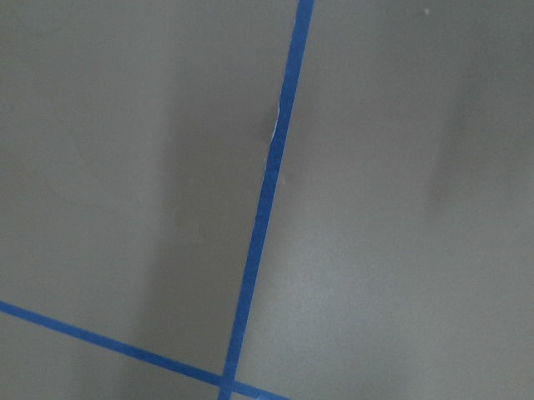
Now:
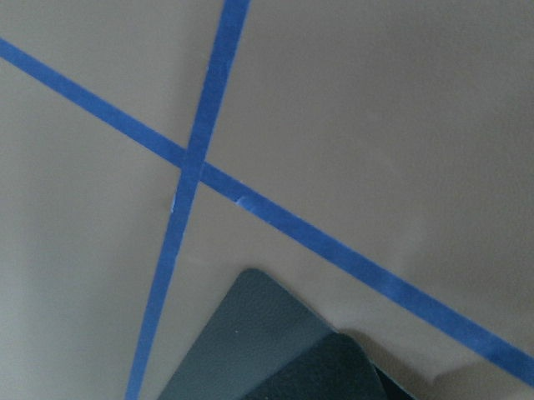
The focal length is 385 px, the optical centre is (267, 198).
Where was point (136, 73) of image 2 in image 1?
[184, 340]
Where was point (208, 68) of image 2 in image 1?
[229, 335]
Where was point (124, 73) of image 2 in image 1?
[176, 341]
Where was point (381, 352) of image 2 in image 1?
out of view
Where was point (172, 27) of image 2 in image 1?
[206, 318]
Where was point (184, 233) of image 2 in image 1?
out of view
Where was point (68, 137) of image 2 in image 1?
[134, 381]
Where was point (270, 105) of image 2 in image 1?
[265, 348]
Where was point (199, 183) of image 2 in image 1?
[230, 392]
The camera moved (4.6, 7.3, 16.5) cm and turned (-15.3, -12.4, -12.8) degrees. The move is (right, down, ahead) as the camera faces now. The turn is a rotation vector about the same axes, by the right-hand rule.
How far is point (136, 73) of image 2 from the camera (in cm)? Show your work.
In image 1: (184, 340)
Lens distortion: small
With the camera's turn undone = (184, 340) rotated by (15.3, 12.4, 12.8) degrees = (255, 219)
Shift in y = 219 - 73 = 146 px
Pixels from centre = 219 - 198 = 21 px
Depth = (focal length * move down - pixels from centre * move ahead) / shift = (385 * 7.3 - 21 * 16.5) / 146 = (2810.5 - 346.5) / 146 = 2464 / 146 = 16.9 cm
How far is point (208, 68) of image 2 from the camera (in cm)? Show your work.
In image 1: (229, 335)
Lens distortion: small
With the camera's turn undone = (229, 335) rotated by (15.3, 12.4, 12.8) degrees = (296, 225)
Shift in y = 225 - 68 = 157 px
Pixels from centre = 225 - 198 = 27 px
Depth = (focal length * move down - pixels from centre * move ahead) / shift = (385 * 7.3 - 27 * 16.5) / 157 = (2810.5 - 445.5) / 157 = 2365 / 157 = 15.1 cm
